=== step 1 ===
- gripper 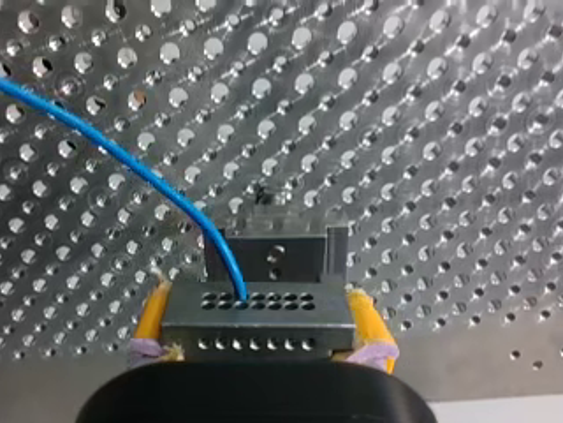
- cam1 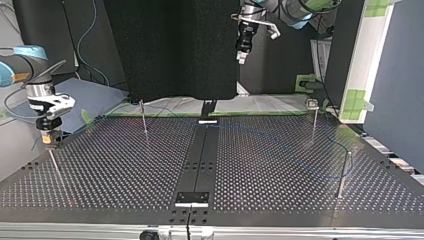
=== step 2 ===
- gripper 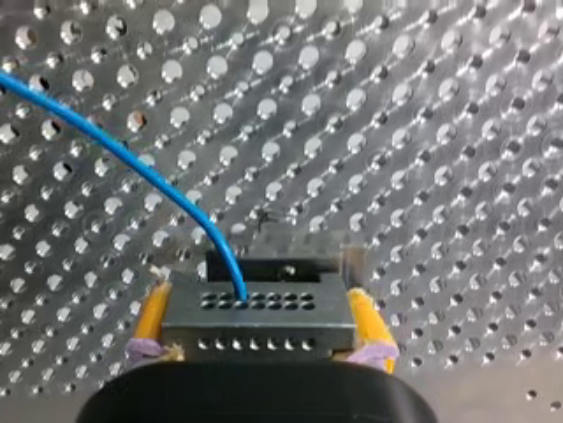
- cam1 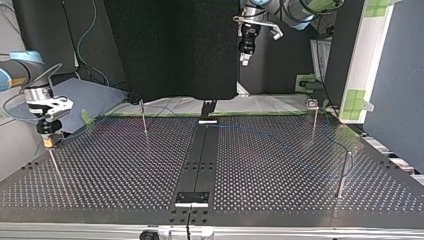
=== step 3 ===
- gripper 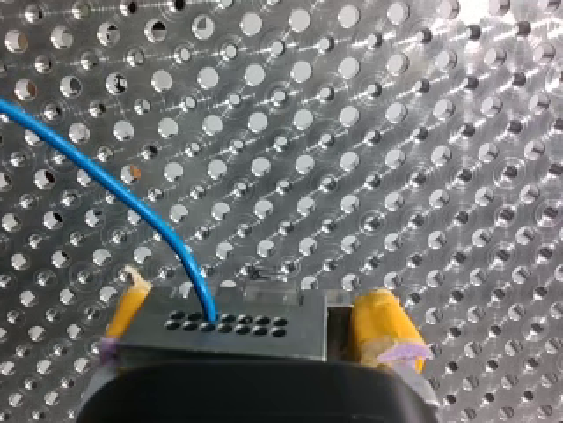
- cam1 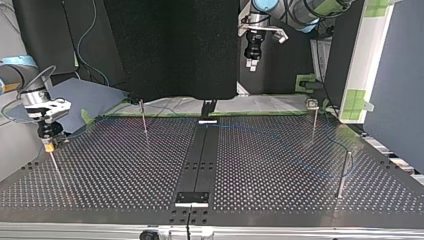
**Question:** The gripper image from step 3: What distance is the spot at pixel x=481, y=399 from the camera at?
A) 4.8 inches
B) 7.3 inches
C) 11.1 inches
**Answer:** C)

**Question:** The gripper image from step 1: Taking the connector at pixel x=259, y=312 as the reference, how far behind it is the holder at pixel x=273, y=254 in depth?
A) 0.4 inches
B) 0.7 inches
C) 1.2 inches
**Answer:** C)

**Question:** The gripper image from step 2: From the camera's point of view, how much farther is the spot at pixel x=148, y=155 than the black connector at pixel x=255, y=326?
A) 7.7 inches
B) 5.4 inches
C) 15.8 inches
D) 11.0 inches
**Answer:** B)

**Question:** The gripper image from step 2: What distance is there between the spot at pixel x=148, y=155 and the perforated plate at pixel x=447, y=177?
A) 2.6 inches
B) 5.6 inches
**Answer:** B)

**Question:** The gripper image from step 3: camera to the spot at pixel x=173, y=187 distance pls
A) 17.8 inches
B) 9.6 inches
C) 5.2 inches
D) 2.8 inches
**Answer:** B)

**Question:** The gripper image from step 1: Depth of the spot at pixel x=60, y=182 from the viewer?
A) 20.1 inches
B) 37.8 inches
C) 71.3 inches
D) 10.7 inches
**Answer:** D)

